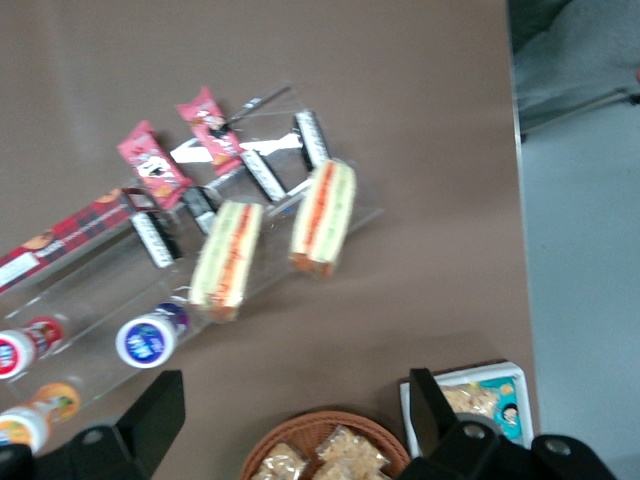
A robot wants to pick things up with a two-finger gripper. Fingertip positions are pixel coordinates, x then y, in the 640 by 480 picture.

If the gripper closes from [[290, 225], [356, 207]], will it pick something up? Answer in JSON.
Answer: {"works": false, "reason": "slips"}

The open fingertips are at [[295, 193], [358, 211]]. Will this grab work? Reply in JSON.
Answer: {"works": true}

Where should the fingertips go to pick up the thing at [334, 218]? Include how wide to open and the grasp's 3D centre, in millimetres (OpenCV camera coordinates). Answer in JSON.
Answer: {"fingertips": [[290, 205], [355, 227]], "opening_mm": 76, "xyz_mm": [-1, -27, 427]}

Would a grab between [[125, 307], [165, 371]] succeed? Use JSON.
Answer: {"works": true}

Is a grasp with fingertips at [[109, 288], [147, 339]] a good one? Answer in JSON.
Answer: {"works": false, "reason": "finger_hits_object"}

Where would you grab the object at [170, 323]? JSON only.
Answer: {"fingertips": [[131, 309], [177, 359]]}

